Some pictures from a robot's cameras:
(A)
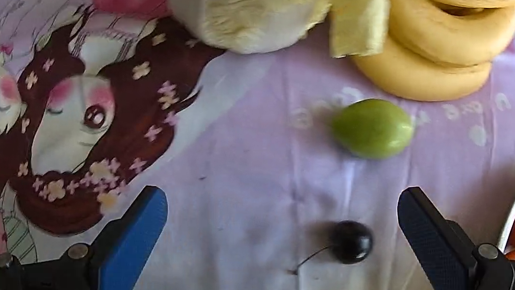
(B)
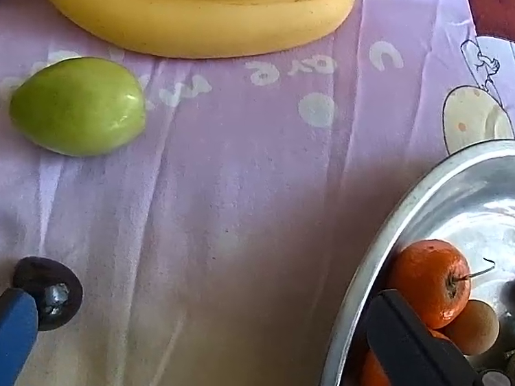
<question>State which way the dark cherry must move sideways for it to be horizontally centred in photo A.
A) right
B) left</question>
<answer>B) left</answer>
